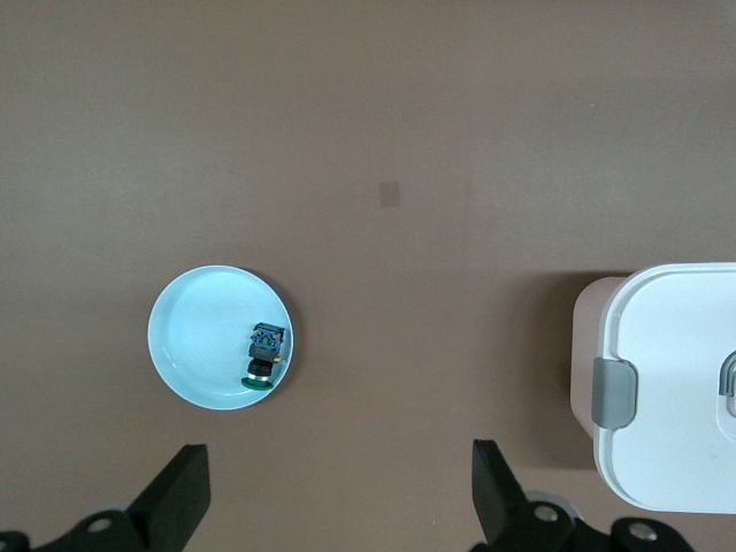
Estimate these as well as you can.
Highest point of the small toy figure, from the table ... 3.3 centimetres
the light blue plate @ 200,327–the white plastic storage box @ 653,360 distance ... 50.6 centimetres
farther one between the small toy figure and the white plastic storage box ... The small toy figure
